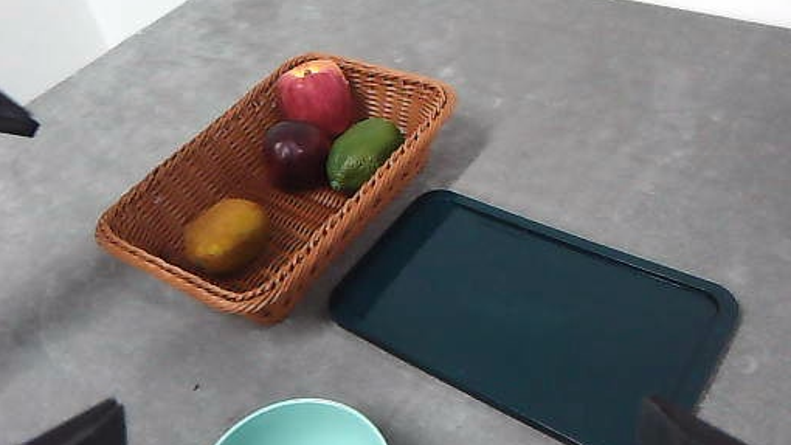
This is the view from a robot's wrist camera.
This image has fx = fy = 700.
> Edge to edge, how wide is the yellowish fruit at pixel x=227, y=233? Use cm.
7.4 centimeters
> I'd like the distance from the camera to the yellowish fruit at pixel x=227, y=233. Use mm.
554 millimeters
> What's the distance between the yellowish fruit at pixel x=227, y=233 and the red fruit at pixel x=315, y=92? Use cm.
16.7 centimeters
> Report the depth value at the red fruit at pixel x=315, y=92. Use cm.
63.6 centimeters
